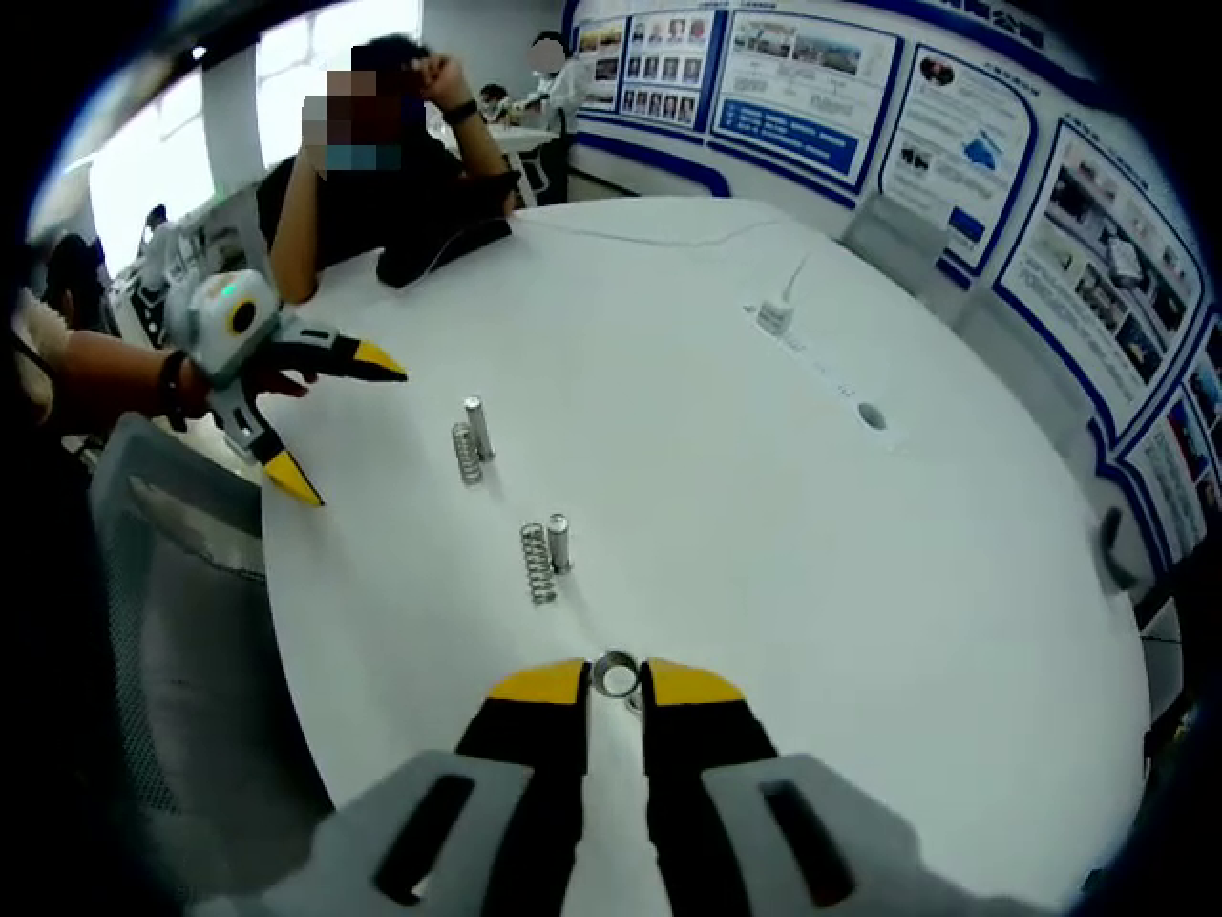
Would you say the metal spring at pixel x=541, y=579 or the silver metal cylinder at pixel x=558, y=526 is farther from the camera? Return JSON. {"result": "metal spring"}
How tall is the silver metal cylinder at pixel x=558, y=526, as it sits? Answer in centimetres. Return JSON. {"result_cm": 5.8}
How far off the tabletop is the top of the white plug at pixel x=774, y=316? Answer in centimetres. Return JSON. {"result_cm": 4.1}
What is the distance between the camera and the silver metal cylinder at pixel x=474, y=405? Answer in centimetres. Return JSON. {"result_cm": 25.7}
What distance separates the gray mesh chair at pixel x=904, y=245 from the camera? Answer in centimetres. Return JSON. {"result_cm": 124.0}
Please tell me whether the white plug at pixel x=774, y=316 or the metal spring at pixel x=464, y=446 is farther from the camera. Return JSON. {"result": "white plug"}
